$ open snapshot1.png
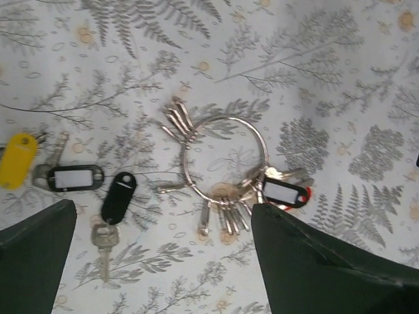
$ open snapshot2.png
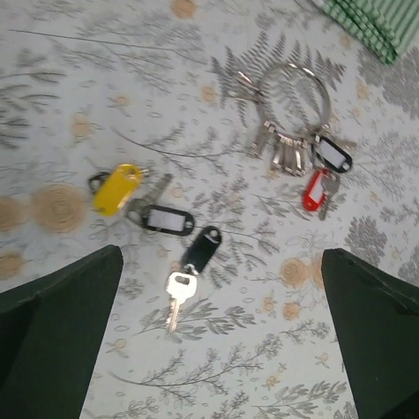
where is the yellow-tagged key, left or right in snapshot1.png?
left

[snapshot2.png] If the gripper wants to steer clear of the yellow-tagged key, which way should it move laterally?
right

